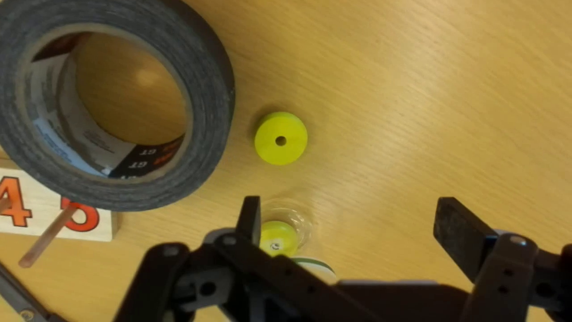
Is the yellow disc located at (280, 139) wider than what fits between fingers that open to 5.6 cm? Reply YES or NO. NO
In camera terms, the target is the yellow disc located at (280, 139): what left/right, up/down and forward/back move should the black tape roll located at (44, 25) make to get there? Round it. right: 10 cm, down: 4 cm, forward: 8 cm
